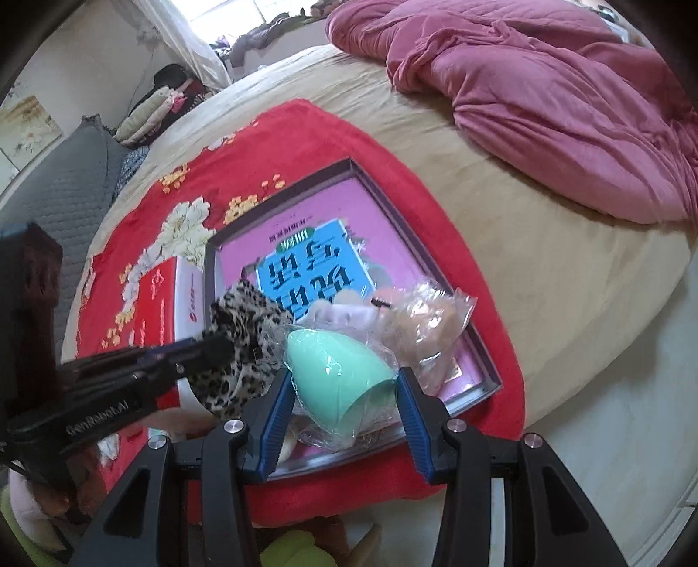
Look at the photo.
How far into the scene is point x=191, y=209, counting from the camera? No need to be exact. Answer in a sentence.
Point x=191, y=209 has a depth from the camera of 44 cm.
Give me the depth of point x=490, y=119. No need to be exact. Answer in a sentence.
From the viewpoint of this photo, point x=490, y=119 is 23 cm away.
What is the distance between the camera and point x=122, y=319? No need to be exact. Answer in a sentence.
The range from the camera to point x=122, y=319 is 39 cm.
